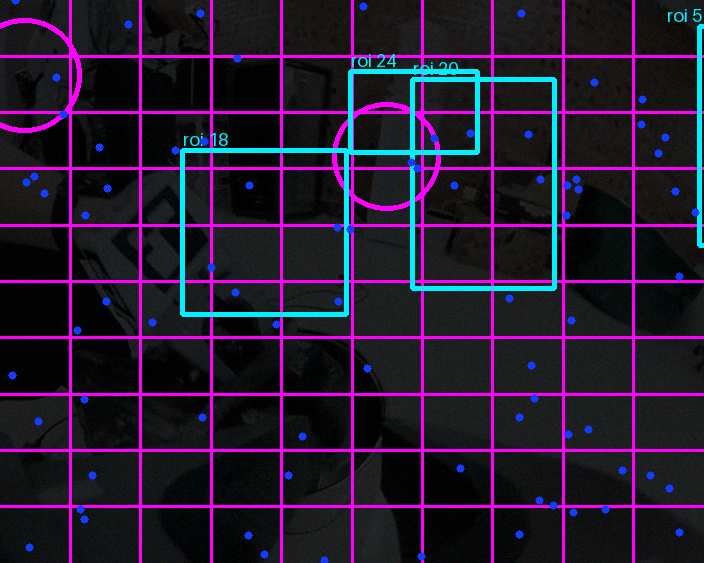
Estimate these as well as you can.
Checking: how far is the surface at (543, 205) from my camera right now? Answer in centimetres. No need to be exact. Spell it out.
one hundred twenty-four centimetres

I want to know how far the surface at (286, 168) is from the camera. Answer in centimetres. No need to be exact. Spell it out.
one hundred sixty centimetres

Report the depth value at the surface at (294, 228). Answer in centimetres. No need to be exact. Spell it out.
one hundred sixty-five centimetres

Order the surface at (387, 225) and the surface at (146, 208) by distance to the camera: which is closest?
the surface at (146, 208)

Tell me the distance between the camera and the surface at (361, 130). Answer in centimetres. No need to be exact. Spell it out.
one hundred sixty-seven centimetres

